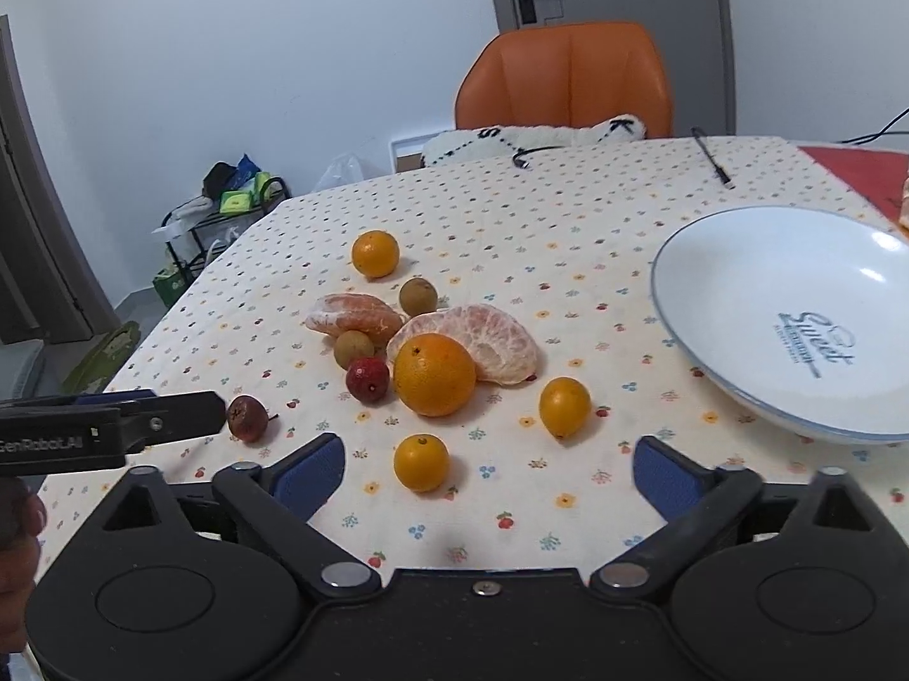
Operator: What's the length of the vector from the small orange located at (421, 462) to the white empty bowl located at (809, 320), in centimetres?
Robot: 22.9
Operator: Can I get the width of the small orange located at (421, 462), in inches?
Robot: 1.0
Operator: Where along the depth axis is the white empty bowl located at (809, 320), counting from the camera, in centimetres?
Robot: 23.1
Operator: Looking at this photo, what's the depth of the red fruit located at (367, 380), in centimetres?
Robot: 24.6
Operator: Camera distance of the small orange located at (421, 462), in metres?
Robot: 0.194
